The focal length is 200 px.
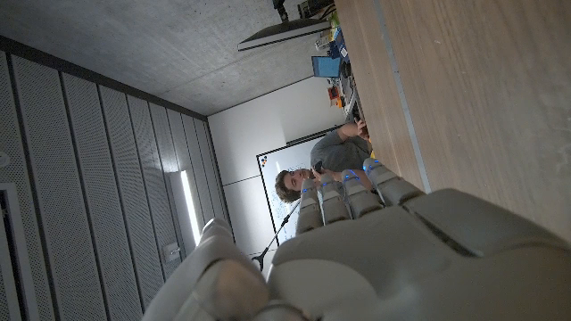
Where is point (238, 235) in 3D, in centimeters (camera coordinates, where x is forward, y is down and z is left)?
(255.7, 77.8, 61.8)

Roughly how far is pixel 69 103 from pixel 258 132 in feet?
5.150

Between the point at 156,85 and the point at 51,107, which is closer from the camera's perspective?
the point at 51,107

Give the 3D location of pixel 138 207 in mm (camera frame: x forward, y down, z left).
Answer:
(1451, 249, 1084)

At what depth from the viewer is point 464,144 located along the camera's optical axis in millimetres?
178

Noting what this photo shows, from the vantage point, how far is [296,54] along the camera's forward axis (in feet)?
5.929

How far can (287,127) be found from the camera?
237.8 cm

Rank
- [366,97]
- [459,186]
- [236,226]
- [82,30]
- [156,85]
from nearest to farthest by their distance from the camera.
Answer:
[459,186], [366,97], [82,30], [156,85], [236,226]

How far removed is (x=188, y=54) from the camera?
143.4 cm

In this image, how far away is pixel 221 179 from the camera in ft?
8.329

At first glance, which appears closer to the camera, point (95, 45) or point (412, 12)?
point (412, 12)

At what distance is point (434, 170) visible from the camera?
0.241 meters

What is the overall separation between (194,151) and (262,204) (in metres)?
0.983

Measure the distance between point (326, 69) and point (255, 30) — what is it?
0.570 m

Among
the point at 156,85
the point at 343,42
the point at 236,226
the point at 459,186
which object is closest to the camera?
the point at 459,186

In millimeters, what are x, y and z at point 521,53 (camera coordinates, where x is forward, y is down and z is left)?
(113, -61, -134)

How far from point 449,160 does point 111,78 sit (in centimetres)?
199.4

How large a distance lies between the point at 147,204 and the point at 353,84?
165.5 cm

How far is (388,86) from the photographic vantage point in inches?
12.38

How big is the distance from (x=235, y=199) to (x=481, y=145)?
8.309 feet

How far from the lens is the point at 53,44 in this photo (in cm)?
109.4

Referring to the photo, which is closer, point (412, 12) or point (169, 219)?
point (412, 12)

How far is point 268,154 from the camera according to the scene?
2.281 meters
